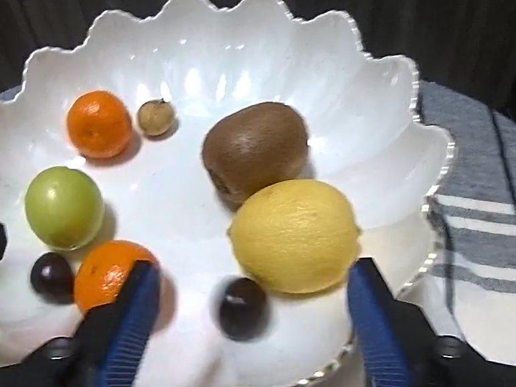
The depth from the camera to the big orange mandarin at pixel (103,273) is 18 centimeters.
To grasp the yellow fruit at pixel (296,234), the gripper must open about 6 centimeters.
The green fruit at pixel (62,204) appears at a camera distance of 20 centimeters.
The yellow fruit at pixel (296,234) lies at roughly 18 centimeters from the camera.
